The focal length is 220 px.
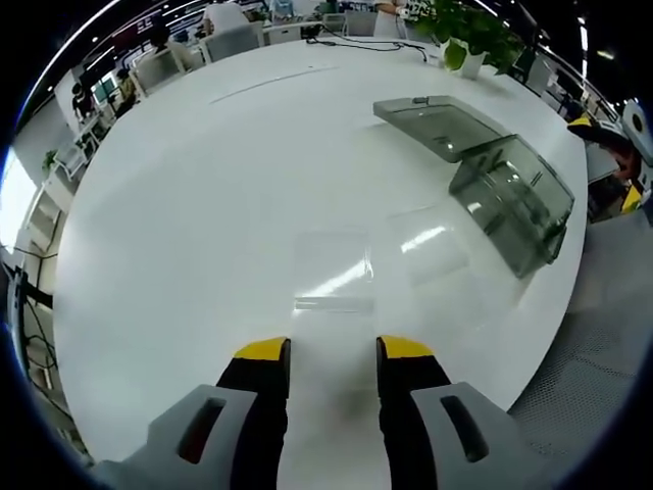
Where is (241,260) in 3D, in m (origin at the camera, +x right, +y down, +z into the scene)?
(-0.066, 0.012, 0.147)

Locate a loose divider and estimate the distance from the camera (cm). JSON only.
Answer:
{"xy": [333, 271], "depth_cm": 14.3}

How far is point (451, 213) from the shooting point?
0.165 m

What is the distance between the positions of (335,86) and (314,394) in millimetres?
401

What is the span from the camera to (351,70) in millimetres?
341

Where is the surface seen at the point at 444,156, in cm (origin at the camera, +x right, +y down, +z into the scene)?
(9.7, -7.5, 15.6)

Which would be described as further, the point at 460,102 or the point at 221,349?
the point at 460,102

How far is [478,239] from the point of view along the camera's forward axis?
153mm

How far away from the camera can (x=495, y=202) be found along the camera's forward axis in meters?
0.172

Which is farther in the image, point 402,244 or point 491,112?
point 491,112

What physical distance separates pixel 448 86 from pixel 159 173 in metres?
0.579

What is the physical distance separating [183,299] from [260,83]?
40.5 centimetres

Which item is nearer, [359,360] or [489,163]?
[359,360]

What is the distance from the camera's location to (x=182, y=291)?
13.4 cm

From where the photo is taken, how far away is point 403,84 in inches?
12.28

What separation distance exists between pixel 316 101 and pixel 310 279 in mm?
257

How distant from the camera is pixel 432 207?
0.552ft

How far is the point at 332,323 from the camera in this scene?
0.127m
